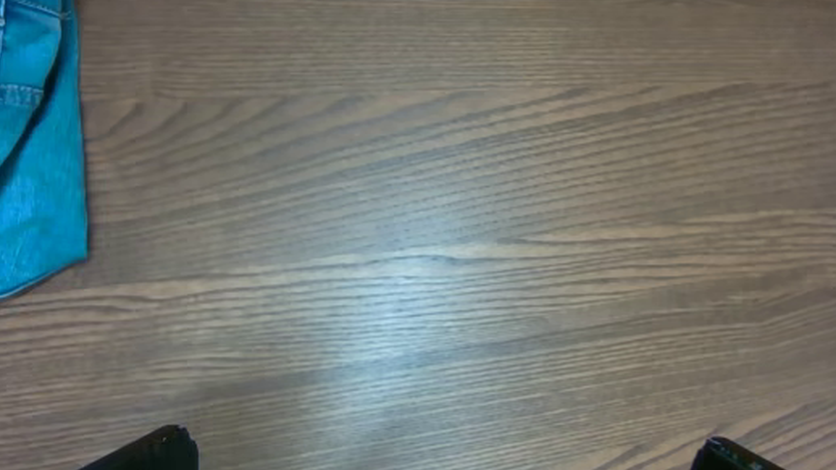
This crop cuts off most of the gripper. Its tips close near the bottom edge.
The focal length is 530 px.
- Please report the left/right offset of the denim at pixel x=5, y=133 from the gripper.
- Left by 249 millimeters
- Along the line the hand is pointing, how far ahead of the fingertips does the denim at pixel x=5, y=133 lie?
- 225 millimeters
